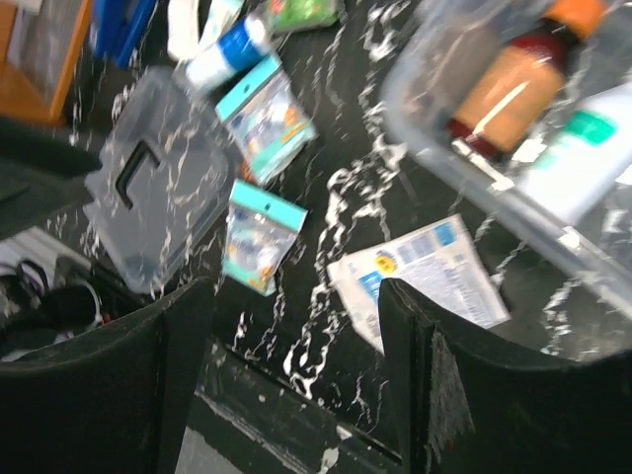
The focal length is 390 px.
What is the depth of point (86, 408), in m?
0.064
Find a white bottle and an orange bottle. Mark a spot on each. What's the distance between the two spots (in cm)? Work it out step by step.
White bottle: at (571, 177), depth ≈ 21.4 cm
Orange bottle: at (525, 78), depth ≈ 22.2 cm
Difference across the image ≈ 6.2 cm
Depth difference = 22.2 − 21.4 = 0.8 cm
Distance = √(difference across the image² + depth difference²) = √(6.2² + 0.8²) = 6.3 cm
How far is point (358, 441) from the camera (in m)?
0.350
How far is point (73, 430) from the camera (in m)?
0.061
